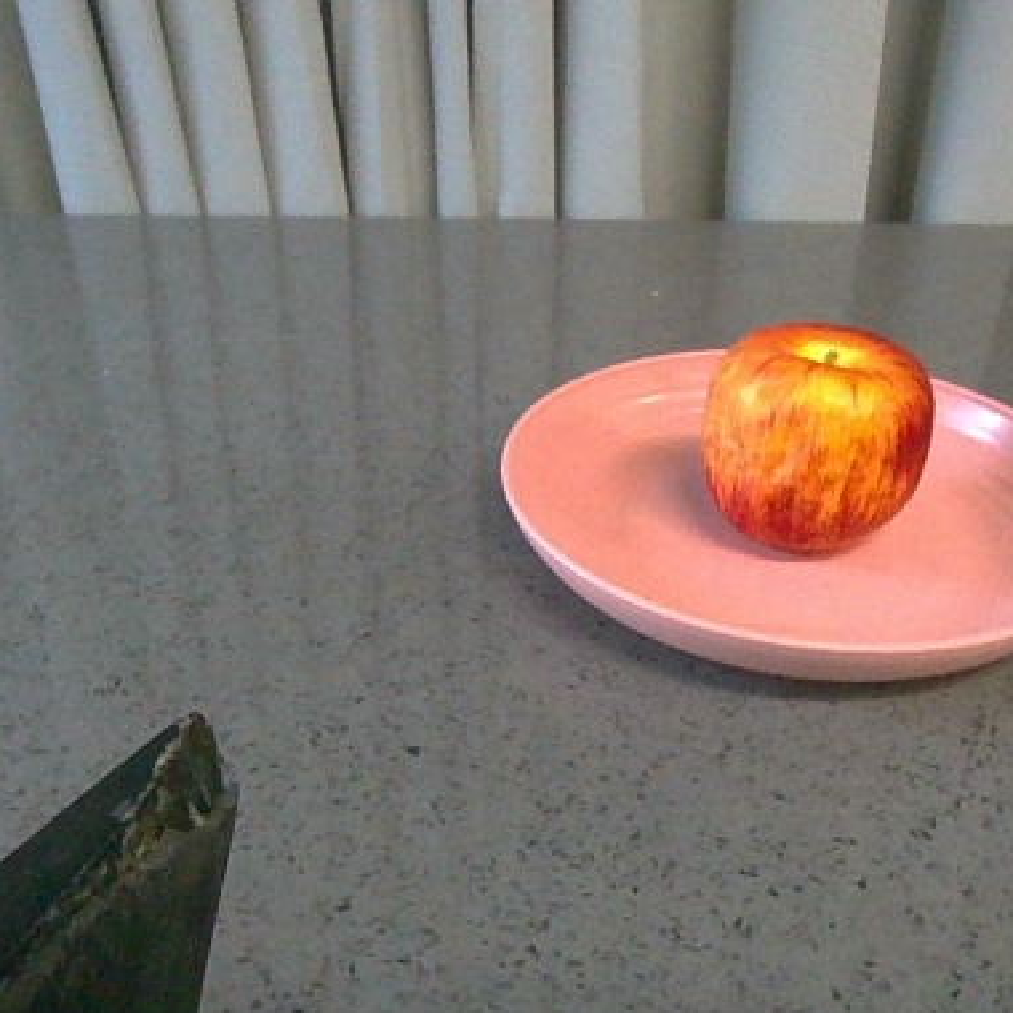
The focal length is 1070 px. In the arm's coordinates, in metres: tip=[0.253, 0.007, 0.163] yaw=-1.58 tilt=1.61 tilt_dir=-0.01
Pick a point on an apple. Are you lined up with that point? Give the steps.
Apple: at (819, 435)
Spot straight below the gripper: below the image
Error right in the image ≈ 0.069 m
Error up in the image ≈ 0.197 m
Image right, in the arm's axes = (cos(yaw), sin(yaw)) = (cos(-1.58), sin(-1.58)) = (-0.009, -1.000)
Image up, in the arm's axes = (-sin(yaw), cos(yaw)) = (1.000, -0.009)
Move = error right * image right + error up * image up = 0.069 * (-0.009, -1.000) + 0.197 * (1.000, -0.009) = (0.196, -0.071) m
New position = tip + move = (0.253, 0.007) + (0.196, -0.071) = (0.449, -0.064) m
Distance to move = sqrt(0.196^2 + (-0.071)^2) = 0.208 m
Lined up (within 0.02 m)? 0.208 >= 0.02, so no
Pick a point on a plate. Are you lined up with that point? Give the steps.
Plate: at (609, 518)
Spot straight below the gripper: below the image
Error right in the image ≈ 0.013 m
Error up in the image ≈ 0.233 m
Image right, in the arm's axes = (cos(yaw), sin(yaw)) = (cos(-1.58), sin(-1.58)) = (-0.009, -1.000)
Image up, in the arm's axes = (-sin(yaw), cos(yaw)) = (1.000, -0.009)
Move = error right * image right + error up * image up = 0.013 * (-0.009, -1.000) + 0.233 * (1.000, -0.009) = (0.233, -0.015) m
New position = tip + move = (0.253, 0.007) + (0.233, -0.015) = (0.486, -0.008) m
Distance to move = sqrt(0.233^2 + (-0.015)^2) = 0.233 m
Lined up (within 0.02 m)? 0.233 >= 0.02, so no
